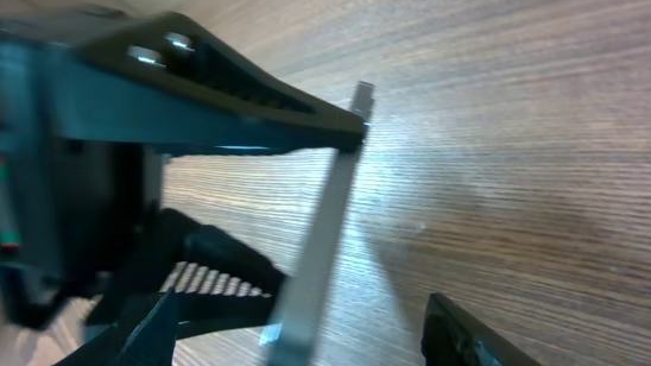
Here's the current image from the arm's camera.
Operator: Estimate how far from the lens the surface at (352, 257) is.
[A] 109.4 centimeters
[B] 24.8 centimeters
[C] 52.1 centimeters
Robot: [B]
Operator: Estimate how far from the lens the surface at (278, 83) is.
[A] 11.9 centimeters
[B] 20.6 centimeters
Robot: [A]
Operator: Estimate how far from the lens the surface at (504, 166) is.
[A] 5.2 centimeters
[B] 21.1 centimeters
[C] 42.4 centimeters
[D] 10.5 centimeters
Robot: [B]
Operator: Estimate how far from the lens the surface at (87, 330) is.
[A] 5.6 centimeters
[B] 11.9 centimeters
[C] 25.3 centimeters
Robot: [B]
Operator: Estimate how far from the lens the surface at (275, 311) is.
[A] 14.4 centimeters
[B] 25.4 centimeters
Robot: [A]
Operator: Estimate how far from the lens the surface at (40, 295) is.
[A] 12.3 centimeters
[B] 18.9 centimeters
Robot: [A]
